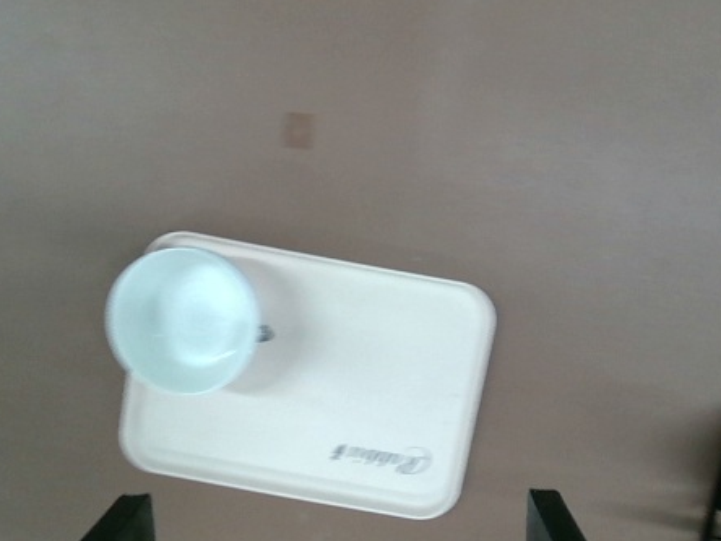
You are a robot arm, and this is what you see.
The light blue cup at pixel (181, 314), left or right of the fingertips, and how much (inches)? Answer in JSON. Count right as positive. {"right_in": -6}
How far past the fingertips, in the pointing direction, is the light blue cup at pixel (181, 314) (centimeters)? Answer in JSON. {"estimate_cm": 37}
